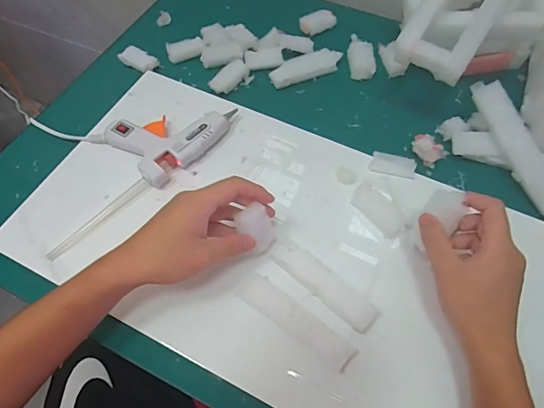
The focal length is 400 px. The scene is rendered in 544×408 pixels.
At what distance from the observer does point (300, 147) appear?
502 mm

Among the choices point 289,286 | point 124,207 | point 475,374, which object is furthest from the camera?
point 124,207

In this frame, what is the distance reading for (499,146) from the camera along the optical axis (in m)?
0.477

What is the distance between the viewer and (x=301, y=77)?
0.567m

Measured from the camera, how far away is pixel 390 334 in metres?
0.391

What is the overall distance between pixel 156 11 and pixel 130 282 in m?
0.488

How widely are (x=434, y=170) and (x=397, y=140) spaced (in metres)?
0.061

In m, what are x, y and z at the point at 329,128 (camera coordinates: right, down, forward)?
(0.076, -0.099, 0.532)

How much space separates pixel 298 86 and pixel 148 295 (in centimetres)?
34.3

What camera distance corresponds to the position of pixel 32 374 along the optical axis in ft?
1.082

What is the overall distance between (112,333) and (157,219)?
13.2 centimetres

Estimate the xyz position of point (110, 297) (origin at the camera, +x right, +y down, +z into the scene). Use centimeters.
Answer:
(-13.3, 7.7, 33.3)

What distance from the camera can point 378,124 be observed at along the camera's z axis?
53.4cm

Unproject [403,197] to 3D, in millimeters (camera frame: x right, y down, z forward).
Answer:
(151, -7, 462)

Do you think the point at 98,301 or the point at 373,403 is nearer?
the point at 98,301

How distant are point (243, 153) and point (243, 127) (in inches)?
1.54

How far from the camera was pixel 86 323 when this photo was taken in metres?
0.336

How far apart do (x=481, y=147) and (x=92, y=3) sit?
983mm

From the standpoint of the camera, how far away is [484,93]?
1.553ft

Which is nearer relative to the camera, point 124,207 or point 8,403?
point 8,403

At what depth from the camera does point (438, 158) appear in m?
0.492

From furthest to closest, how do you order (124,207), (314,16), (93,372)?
(314,16), (93,372), (124,207)
